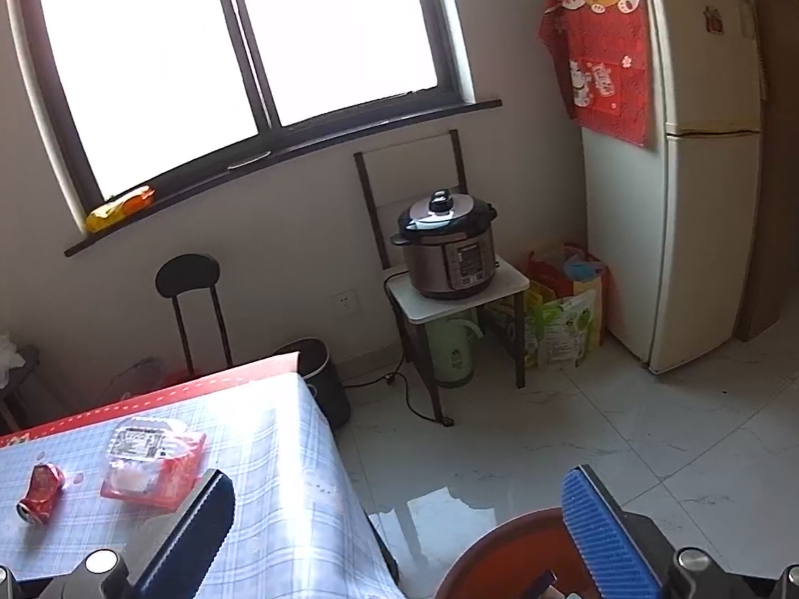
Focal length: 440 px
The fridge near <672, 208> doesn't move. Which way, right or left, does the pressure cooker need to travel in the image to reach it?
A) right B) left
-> A) right
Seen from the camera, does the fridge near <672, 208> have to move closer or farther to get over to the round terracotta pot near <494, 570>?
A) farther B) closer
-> B) closer
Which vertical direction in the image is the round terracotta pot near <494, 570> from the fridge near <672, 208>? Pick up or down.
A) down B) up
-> A) down
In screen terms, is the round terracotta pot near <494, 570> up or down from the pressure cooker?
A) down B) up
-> A) down
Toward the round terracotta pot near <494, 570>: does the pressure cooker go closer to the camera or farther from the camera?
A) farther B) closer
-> B) closer
